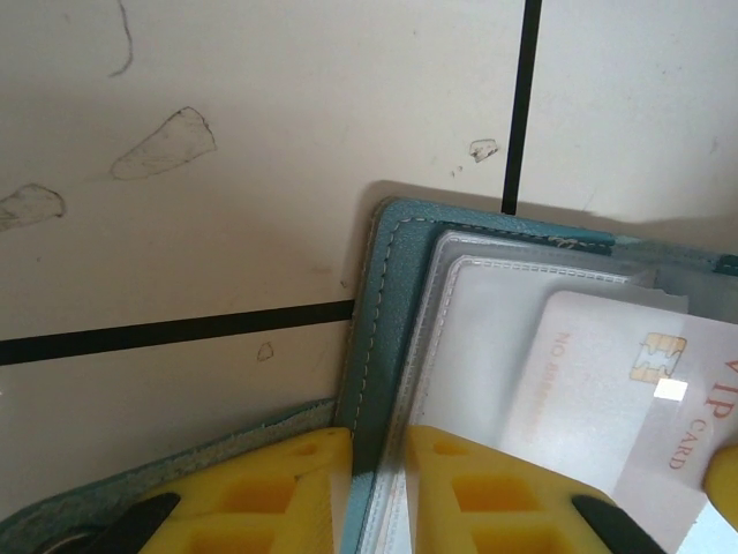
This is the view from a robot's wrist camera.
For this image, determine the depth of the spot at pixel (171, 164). Roughly 2.7 inches from the viewpoint.
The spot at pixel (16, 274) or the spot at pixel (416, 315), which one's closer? The spot at pixel (16, 274) is nearer the lens.
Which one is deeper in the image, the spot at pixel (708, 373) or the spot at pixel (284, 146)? The spot at pixel (708, 373) sits farther back.
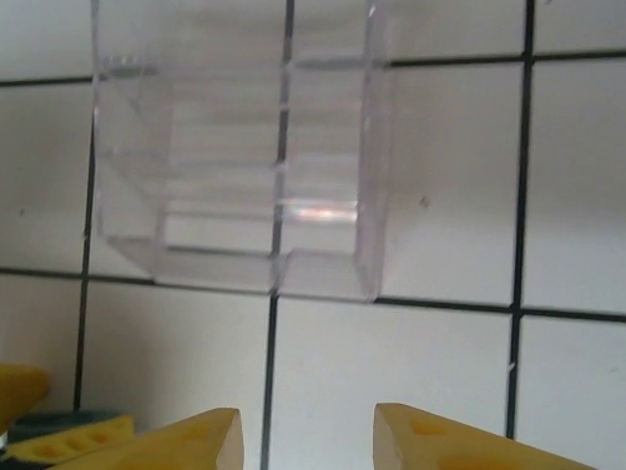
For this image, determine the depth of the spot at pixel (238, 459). Roughly 3.4 inches from the viewpoint.
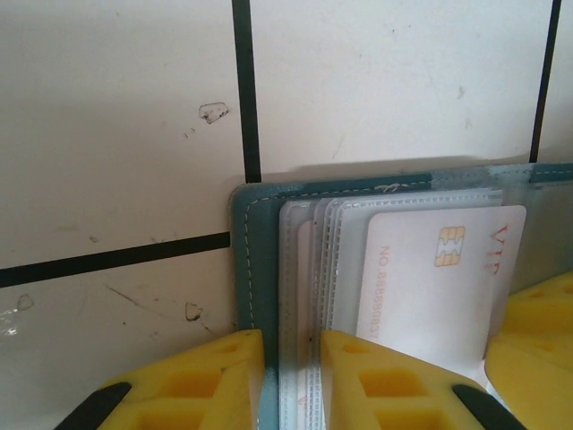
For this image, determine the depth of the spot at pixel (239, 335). Roughly 3.3 inches from the viewpoint.
